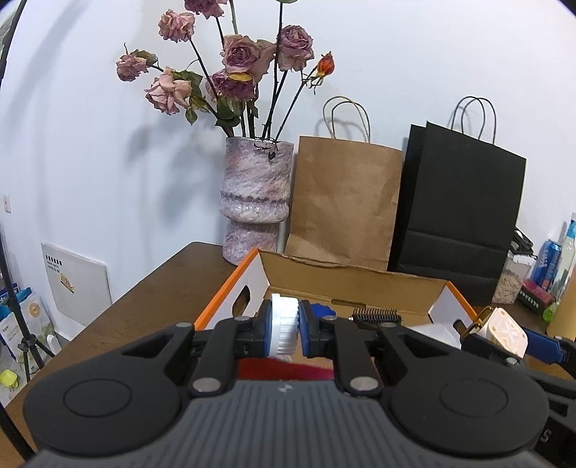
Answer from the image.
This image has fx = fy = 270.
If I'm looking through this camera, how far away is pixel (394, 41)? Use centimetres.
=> 42.8 centimetres.
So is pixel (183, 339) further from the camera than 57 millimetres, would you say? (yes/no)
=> Yes.
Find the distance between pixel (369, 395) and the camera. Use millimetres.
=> 54 millimetres.
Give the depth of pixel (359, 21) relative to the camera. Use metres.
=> 0.424 metres.
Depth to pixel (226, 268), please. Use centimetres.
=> 50.1 centimetres.
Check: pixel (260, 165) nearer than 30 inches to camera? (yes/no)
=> Yes.
